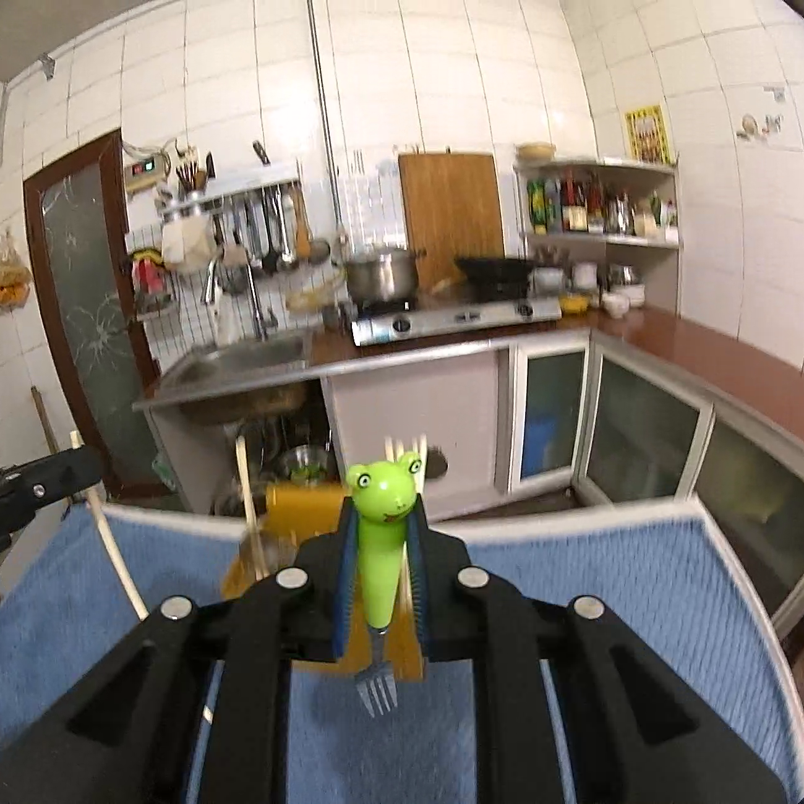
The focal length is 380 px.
Distance from the blue towel located at (x=662, y=576) to the utensil located at (x=380, y=274)?
a) 2264 mm
b) 1085 mm
c) 4722 mm
d) 9849 mm
-> b
The utensil located at (x=380, y=274): how wide?
a) 471 mm
b) 230 mm
-> b
which of the blue towel and the utensil located at (x=380, y=274) does the camera see from farther away
a) the utensil
b) the blue towel
-> a
